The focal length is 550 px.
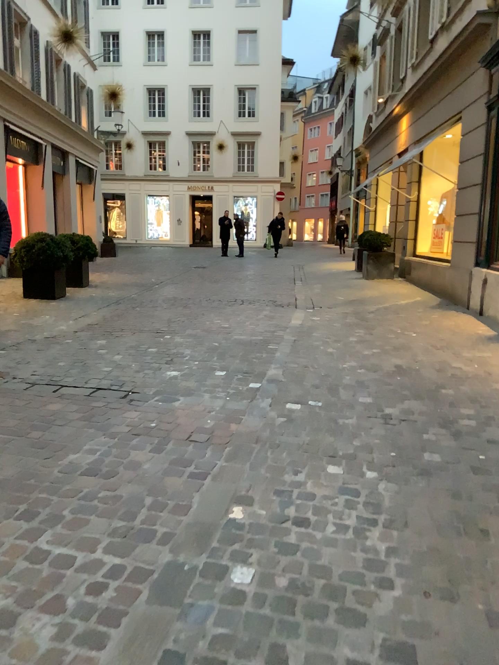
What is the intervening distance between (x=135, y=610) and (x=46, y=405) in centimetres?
204

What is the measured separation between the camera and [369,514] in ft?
7.77

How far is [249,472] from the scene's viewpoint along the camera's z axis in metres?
2.72

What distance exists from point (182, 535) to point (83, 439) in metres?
1.09

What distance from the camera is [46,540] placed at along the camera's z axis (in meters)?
2.11

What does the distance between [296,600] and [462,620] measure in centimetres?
53

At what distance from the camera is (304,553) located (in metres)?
2.08

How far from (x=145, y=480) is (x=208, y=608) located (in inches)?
35.6

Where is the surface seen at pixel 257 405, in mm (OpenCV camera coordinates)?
(59, 535, 3676)

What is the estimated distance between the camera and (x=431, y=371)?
461cm

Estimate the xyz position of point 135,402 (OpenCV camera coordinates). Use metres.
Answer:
(-0.74, 0.51, 3.61)

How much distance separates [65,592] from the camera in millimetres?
1827

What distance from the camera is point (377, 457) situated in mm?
2939

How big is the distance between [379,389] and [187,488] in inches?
79.9

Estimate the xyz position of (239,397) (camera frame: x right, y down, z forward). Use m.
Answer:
(-0.06, 0.50, 3.81)

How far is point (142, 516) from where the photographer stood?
2.29m

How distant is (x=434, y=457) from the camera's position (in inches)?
116

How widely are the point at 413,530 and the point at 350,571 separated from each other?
418 millimetres
